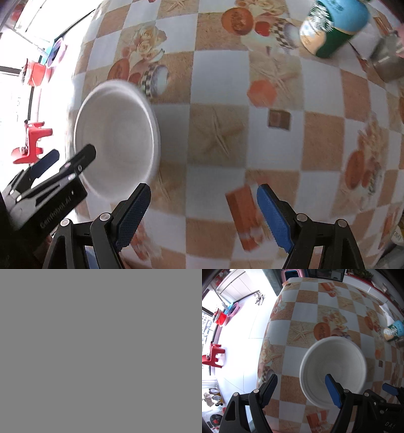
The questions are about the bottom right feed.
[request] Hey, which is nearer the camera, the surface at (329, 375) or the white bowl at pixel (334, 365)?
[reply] Of the surface at (329, 375) and the white bowl at pixel (334, 365), the one in front from the camera's view is the surface at (329, 375).
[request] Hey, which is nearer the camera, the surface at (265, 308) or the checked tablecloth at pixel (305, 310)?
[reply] Of the surface at (265, 308) and the checked tablecloth at pixel (305, 310), the one in front from the camera's view is the checked tablecloth at pixel (305, 310).
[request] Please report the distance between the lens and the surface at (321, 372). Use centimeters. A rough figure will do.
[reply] Along the camera's viewing axis, the surface at (321, 372) is 16 centimeters out.
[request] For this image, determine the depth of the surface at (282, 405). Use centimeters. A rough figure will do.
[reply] The depth of the surface at (282, 405) is 16 centimeters.
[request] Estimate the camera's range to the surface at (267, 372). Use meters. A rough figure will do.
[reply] From the viewpoint of this photo, the surface at (267, 372) is 0.17 meters away.
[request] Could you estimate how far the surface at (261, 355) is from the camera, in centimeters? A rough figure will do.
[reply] Along the camera's viewing axis, the surface at (261, 355) is 18 centimeters out.
